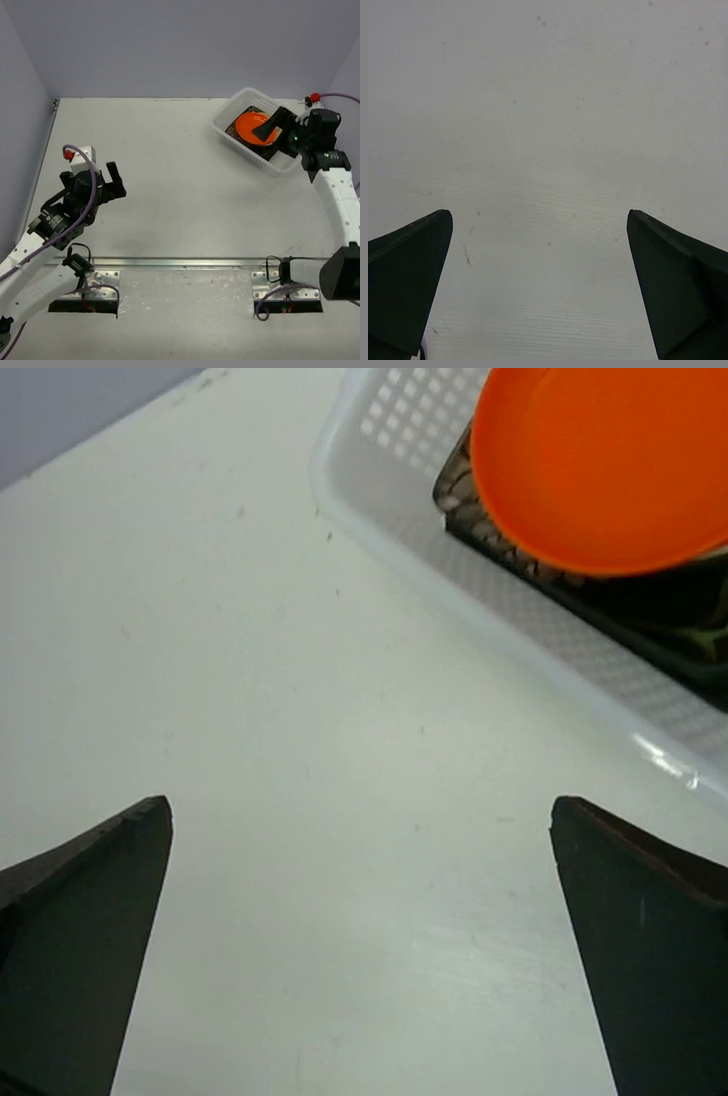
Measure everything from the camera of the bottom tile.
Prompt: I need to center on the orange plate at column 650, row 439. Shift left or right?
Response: That's right.

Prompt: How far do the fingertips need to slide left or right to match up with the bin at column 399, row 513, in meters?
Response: Estimate: 0.024 m right.

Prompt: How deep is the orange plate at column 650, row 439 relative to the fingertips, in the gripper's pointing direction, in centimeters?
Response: 19.7 cm from the fingertips.

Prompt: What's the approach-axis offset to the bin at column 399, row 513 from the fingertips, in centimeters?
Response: Approx. 25.3 cm.

